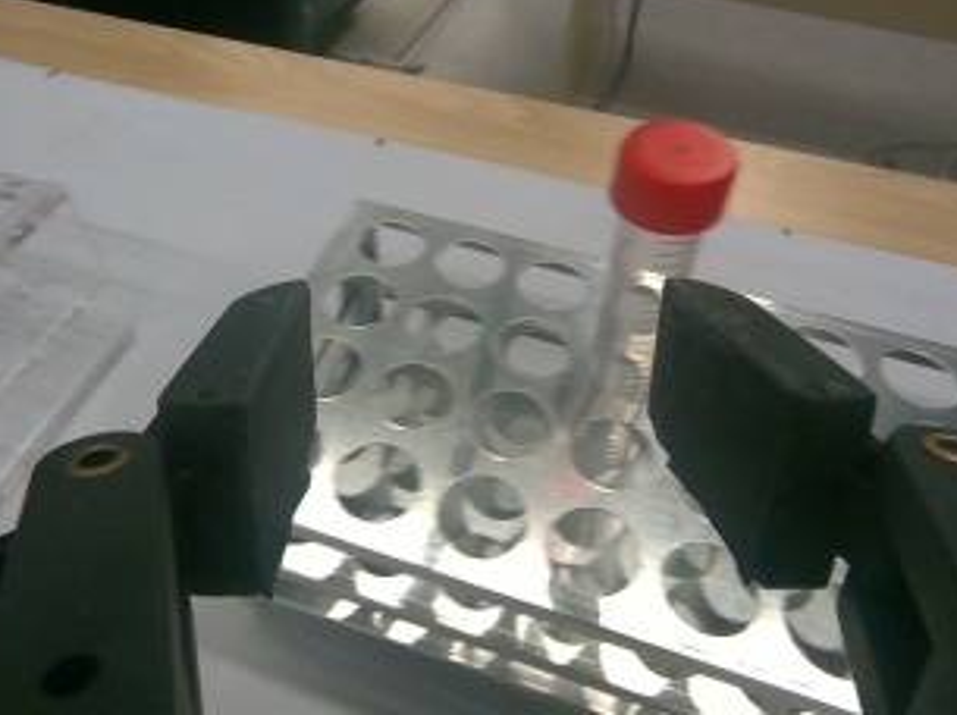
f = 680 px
[INFO] estimated width of the red cap (m): 0.019
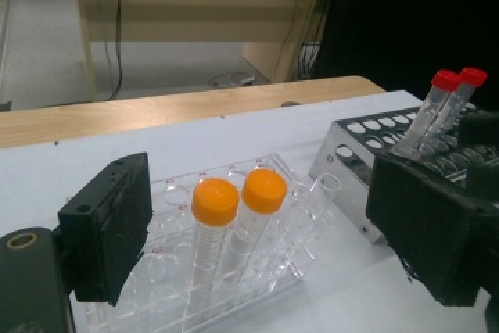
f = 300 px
[INFO] estimated width of the orange cap @ (215, 197) (m): 0.019
